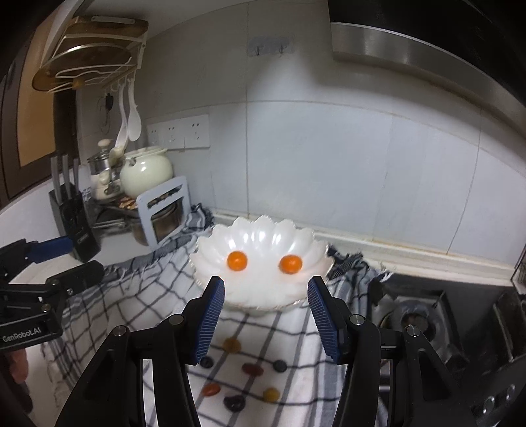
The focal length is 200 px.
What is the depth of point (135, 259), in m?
0.428
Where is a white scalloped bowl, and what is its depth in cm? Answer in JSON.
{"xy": [260, 288], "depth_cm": 39.2}
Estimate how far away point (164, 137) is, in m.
0.521
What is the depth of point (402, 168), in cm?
36.5
